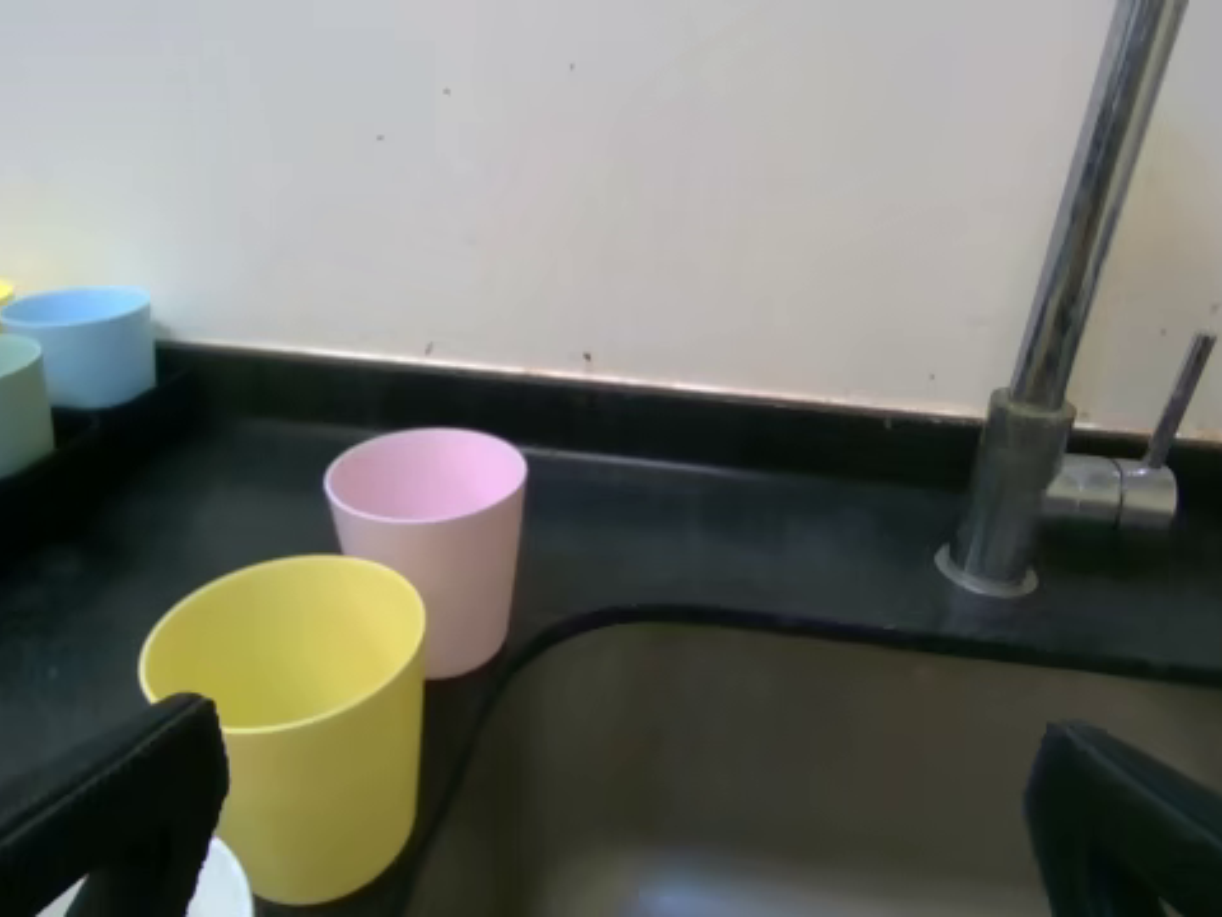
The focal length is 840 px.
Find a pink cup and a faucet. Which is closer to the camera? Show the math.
Pink cup: at (426, 485), depth ≈ 34.1 cm
Faucet: at (1032, 485), depth ≈ 37.6 cm
Comparison: 34.1 < 37.6
Closer: pink cup
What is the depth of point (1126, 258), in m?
0.44
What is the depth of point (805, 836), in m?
0.33
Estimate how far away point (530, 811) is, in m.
0.31
